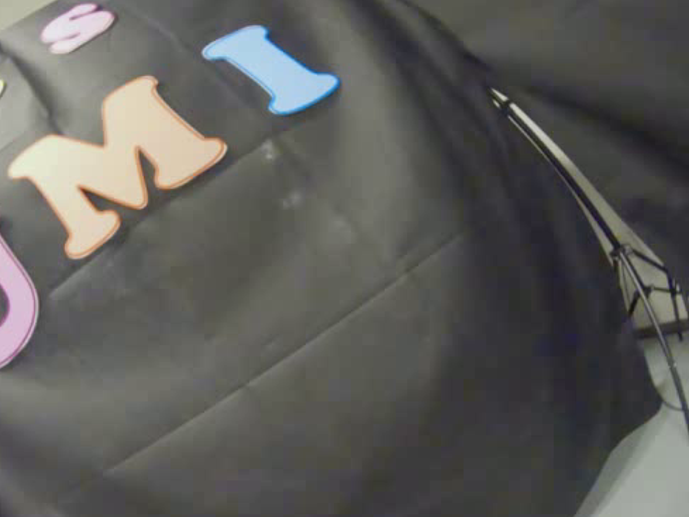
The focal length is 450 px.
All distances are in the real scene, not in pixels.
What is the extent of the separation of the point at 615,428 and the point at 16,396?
4.185 feet

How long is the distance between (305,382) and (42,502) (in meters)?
0.570

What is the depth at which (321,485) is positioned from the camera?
65.1 centimetres

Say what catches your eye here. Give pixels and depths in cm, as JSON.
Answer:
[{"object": "light stand", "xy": [648, 304], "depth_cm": 90.1}]

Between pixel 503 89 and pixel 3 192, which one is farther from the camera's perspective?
pixel 503 89

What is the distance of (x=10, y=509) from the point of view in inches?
21.83

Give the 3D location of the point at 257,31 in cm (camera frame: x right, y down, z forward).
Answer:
(-17.0, -62.9, 92.9)

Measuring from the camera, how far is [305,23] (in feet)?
3.096

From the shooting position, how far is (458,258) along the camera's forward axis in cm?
77.1

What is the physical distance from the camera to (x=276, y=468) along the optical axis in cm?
65.2

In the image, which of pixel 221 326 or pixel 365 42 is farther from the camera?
pixel 365 42

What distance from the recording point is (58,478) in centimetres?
60.0

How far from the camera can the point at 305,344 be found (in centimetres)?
71.1

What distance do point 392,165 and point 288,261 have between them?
0.276 metres

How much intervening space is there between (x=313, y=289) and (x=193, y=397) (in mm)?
283

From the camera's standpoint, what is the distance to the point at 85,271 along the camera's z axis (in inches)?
28.89

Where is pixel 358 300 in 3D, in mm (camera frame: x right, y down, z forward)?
(23, 78, 736)
